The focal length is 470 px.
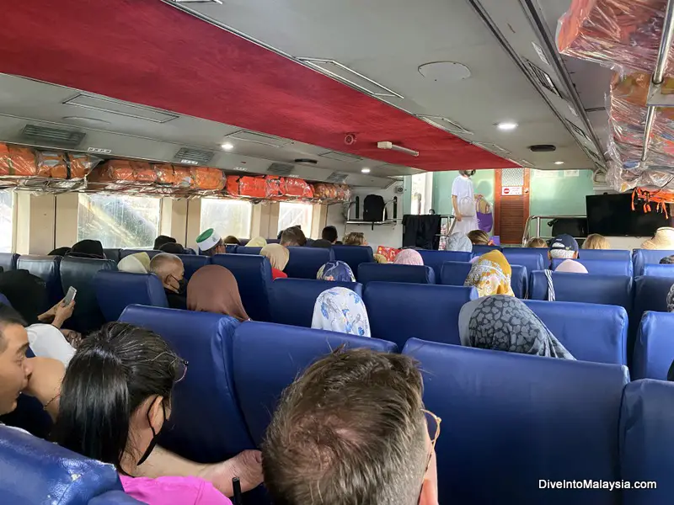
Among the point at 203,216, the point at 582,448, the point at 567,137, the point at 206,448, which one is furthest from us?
the point at 203,216

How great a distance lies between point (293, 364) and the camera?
1501mm

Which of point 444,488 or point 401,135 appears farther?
point 401,135

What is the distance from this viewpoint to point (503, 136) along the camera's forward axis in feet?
17.8

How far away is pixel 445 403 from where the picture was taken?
129 cm

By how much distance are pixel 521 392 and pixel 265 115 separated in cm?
398

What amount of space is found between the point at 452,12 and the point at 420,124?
115 inches

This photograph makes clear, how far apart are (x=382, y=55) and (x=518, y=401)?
2221 mm

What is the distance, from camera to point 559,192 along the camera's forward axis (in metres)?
12.0

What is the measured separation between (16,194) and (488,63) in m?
5.85

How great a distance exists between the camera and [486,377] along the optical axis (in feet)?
4.12

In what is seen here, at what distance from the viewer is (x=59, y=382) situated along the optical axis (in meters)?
1.52

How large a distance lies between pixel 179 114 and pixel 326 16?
2.64 meters

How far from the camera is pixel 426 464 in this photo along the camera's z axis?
2.22 ft

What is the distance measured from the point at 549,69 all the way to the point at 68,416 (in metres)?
2.94

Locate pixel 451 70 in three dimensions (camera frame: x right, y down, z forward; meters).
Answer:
(0.73, -1.17, 3.03)

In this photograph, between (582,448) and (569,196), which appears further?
(569,196)

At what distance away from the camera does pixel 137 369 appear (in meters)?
1.14

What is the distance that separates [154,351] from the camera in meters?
1.20

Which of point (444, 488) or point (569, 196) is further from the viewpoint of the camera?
point (569, 196)

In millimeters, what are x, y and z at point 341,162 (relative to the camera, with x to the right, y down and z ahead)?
(80, -1551, 8125)

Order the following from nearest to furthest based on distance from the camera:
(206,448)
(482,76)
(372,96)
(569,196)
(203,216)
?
(206,448)
(482,76)
(372,96)
(203,216)
(569,196)

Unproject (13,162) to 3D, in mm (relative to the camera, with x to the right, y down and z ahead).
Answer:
(-3252, -909, 4719)
